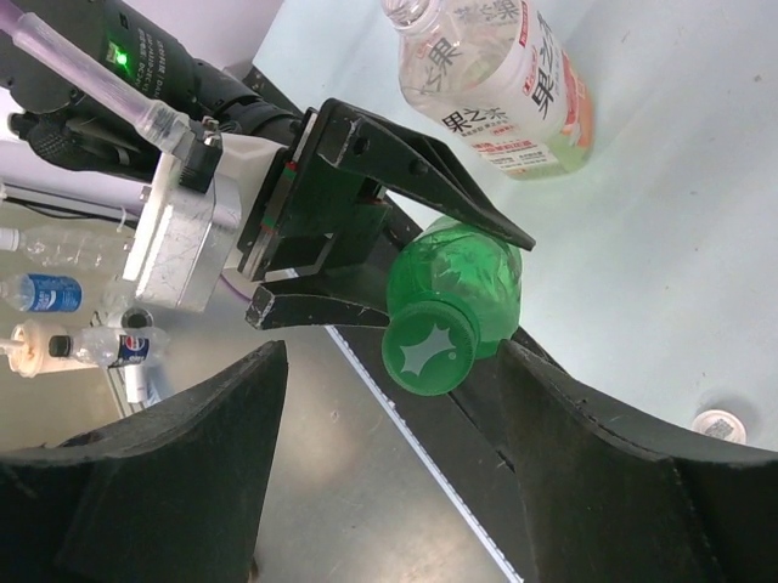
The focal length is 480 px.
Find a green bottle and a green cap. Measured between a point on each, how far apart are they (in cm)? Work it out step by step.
Green bottle: at (455, 279), depth ≈ 18.8 cm
Green cap: at (428, 349), depth ≈ 14.7 cm
Difference across the image ≈ 2.6 cm
Depth difference = 18.8 - 14.7 = 4.1 cm
Straight-line distance = sqrt(difference across the image^2 + depth difference^2) = sqrt(2.6^2 + 4.1^2) = 4.9 cm
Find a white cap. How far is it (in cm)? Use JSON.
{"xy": [717, 424], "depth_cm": 32.6}
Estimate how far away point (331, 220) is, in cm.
22.7
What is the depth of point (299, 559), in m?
0.553
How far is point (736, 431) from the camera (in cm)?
31.9
